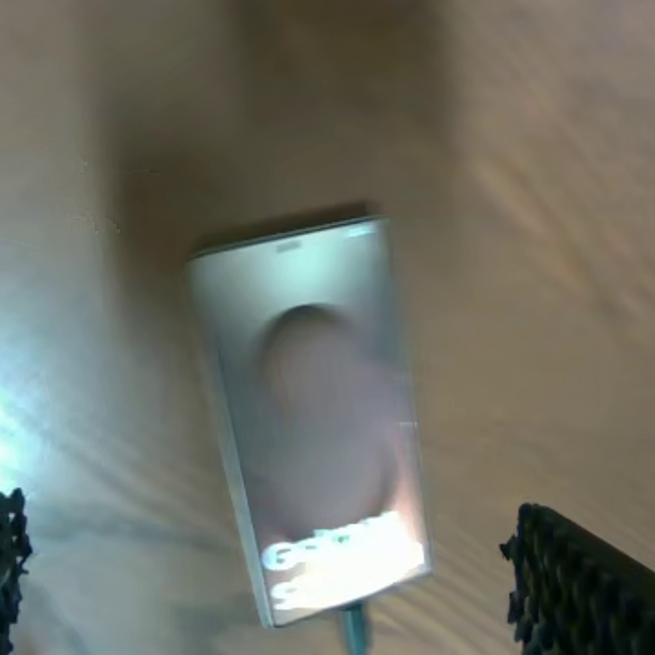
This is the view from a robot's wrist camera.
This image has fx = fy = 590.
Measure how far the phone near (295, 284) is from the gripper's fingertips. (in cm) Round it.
14
